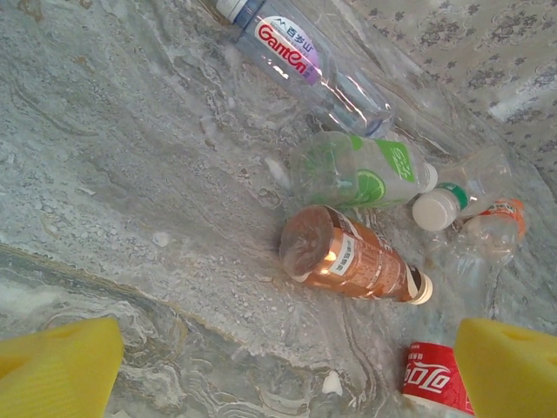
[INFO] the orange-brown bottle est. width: 5 cm
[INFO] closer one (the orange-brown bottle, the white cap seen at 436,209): the orange-brown bottle
